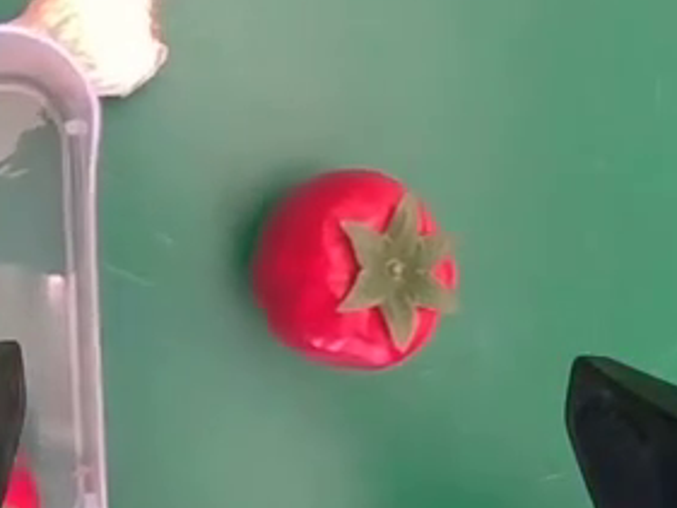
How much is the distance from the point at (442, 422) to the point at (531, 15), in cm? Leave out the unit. 17
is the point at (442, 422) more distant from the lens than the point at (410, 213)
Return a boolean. true
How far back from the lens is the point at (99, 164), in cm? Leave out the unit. 28
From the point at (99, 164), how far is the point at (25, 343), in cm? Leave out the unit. 7
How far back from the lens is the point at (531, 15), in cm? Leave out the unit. 32
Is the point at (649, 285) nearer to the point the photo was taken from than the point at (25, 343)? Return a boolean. false
